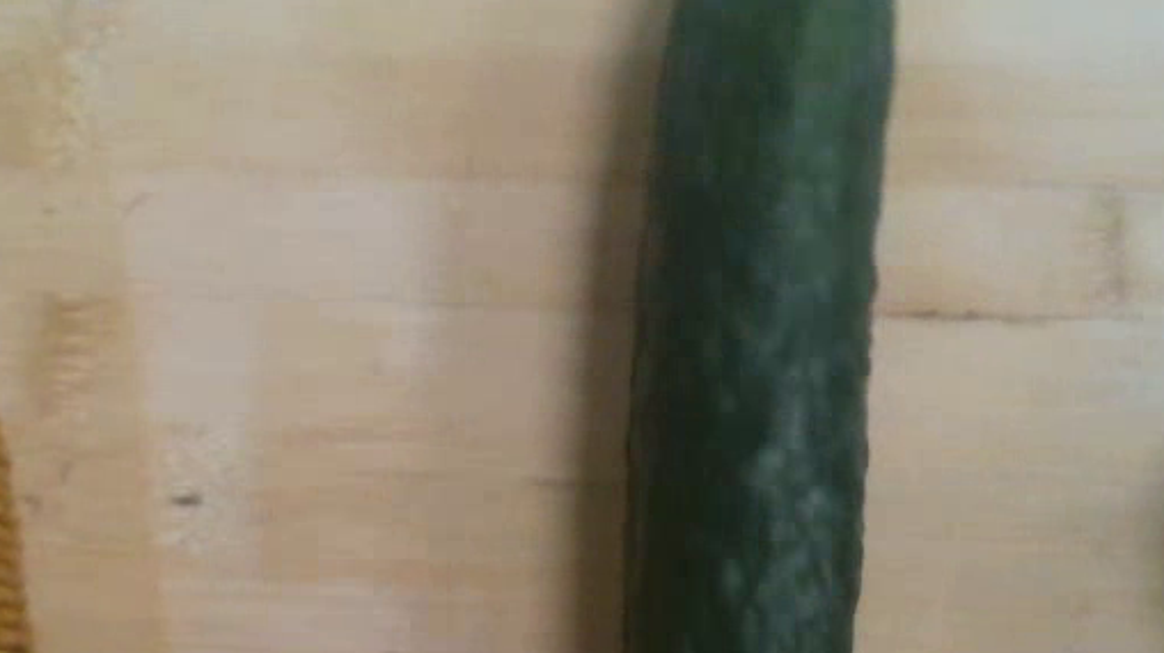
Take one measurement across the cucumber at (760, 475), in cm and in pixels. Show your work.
Real size: about 3.4 cm
Edge pixels: (631, 467), (862, 482)
Size in pixels = sqrt((862 - 631)^2 + (482 - 467)^2) = 231 px
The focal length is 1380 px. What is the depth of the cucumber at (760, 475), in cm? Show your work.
Depth = focal length * real size / size in pixels = 1380 * 3.4 / 231 = 20.3 cm
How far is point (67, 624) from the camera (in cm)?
24.5
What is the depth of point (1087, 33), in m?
0.256
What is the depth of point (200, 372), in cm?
25.3
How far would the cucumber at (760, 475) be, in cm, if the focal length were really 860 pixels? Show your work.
Depth = focal length * real size / size in pixels = 860 * 3.4 / 231 = 12.7 cm
